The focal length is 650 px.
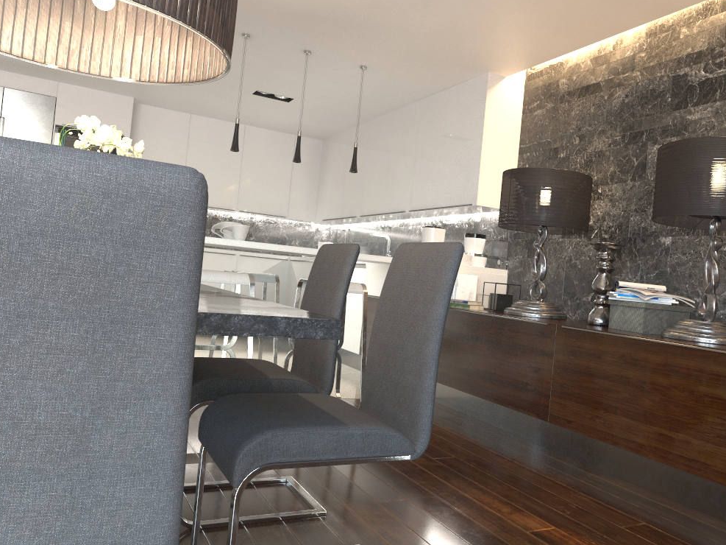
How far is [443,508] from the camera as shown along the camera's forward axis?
2.44m

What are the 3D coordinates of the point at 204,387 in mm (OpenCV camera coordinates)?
(-498, 361, 2122)

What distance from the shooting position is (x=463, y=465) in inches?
120

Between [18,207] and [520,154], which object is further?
[520,154]

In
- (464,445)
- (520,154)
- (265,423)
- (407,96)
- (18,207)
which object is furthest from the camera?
(407,96)

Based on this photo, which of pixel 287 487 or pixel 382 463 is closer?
pixel 287 487

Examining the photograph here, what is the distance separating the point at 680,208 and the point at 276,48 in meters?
3.33

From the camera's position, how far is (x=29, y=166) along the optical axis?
0.76 meters

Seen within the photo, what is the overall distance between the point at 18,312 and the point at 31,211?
0.39ft

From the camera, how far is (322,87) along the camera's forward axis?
5880 mm

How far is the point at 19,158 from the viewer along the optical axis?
752mm

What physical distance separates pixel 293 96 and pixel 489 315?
3.39m

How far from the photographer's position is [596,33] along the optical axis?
3.91 meters

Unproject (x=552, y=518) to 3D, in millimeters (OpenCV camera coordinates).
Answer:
(718, 933, 2399)

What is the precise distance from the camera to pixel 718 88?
338cm

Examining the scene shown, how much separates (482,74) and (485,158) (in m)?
0.67

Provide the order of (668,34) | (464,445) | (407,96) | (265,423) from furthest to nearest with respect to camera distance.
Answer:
(407,96)
(668,34)
(464,445)
(265,423)

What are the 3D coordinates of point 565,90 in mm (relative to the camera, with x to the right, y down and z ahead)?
(1471, -1329, 4573)

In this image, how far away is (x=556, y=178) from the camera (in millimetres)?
3885

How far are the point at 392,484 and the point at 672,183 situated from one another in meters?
1.86

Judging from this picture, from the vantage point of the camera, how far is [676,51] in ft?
12.0

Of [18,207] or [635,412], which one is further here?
[635,412]

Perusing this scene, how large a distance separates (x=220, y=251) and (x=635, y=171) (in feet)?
16.2
